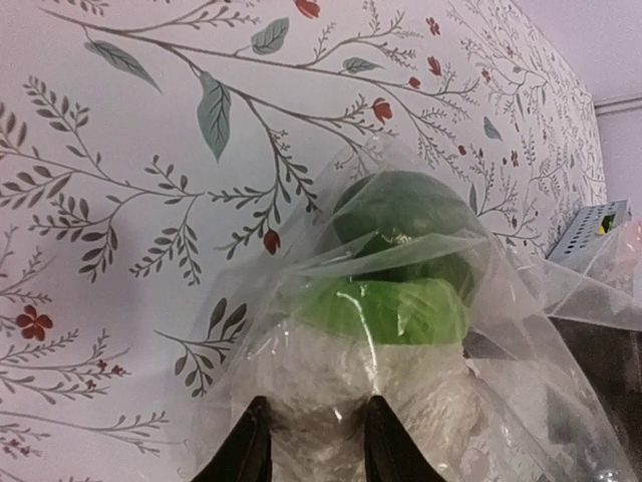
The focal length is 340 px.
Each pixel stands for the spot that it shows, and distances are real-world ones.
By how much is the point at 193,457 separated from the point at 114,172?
5.04 inches

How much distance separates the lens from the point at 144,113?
0.121 m

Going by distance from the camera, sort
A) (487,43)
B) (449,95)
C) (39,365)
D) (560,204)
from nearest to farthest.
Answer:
(39,365) < (449,95) < (487,43) < (560,204)

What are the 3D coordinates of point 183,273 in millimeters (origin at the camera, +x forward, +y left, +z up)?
(130, 54, -15)

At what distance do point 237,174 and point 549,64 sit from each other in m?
0.486

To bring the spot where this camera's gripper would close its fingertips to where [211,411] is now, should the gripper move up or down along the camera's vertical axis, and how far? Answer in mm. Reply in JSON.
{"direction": "down", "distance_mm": 25}

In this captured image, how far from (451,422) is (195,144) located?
0.148 meters

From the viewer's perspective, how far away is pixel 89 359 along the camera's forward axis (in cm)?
10.8

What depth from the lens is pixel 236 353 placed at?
138 mm

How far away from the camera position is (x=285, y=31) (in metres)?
0.154

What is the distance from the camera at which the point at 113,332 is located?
11.4cm

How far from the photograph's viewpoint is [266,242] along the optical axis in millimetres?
149

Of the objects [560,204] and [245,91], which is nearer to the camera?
[245,91]

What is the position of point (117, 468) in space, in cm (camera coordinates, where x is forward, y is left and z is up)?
(10.8, 8.7, -10.1)

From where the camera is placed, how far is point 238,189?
14.3 centimetres

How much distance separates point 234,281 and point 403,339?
0.243 feet

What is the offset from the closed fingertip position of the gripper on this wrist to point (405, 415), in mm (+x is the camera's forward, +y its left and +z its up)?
(6, -28, -6)

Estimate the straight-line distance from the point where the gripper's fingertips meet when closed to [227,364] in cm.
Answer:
6.1

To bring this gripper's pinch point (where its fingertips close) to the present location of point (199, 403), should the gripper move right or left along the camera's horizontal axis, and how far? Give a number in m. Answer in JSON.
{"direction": "left", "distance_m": 0.052}

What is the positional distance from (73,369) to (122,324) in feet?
0.095

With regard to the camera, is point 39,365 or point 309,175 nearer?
point 39,365

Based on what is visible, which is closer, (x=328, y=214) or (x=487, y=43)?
(x=328, y=214)

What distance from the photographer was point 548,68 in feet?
1.207

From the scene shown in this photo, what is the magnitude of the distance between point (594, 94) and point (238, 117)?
0.788 meters

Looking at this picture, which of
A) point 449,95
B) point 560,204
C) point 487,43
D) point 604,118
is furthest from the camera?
point 604,118

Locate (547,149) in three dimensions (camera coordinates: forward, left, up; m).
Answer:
(0.331, -0.269, 0.102)

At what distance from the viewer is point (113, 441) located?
0.358 feet
